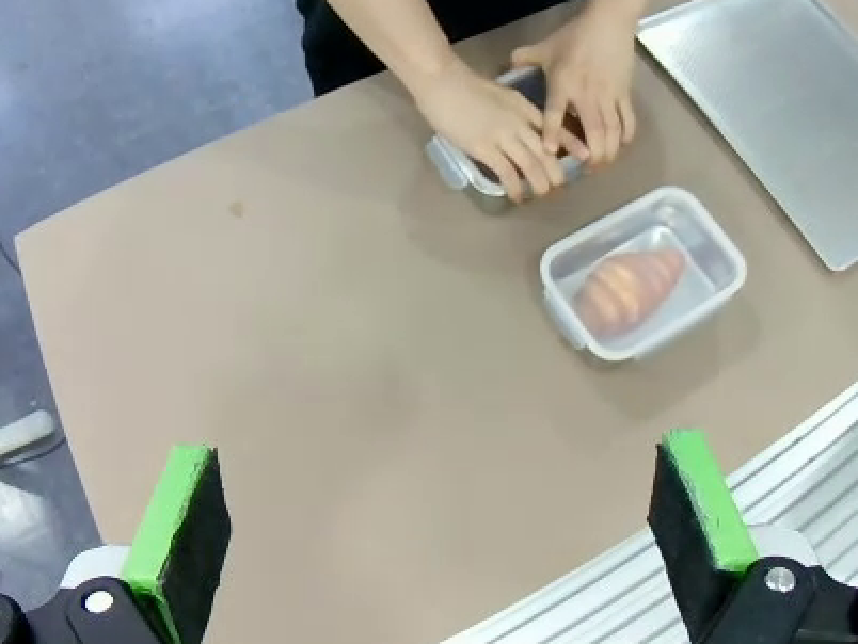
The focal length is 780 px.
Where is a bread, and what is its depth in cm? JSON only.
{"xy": [626, 286], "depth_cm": 74.3}
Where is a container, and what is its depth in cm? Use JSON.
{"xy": [664, 220], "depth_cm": 80.0}
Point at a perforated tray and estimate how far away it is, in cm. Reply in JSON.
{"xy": [816, 116], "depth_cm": 89.9}
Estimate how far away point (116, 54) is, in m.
2.14
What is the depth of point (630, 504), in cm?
68.2
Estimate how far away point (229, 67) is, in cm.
210.3
